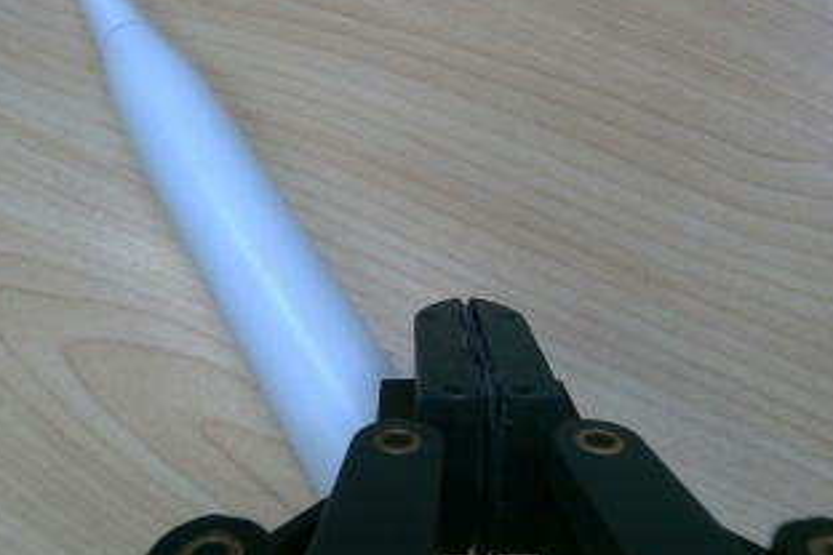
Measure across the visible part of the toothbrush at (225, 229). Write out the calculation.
Real size: about 2.3 cm
Edges: (191, 248), (280, 200)
Size in the image = sqrt((280 - 191)^2 + (248 - 200)^2) = 101 px
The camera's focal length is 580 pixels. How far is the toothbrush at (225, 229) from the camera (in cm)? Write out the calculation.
Depth = focal length * real size / size in the image = 580 * 2.3 / 101 = 13.2 cm
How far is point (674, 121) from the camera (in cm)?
15.7
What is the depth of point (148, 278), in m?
0.141
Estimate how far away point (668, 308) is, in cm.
13.7
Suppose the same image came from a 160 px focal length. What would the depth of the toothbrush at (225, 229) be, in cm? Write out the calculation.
Depth = focal length * real size / size in the image = 160 * 2.3 / 101 = 3.6 cm
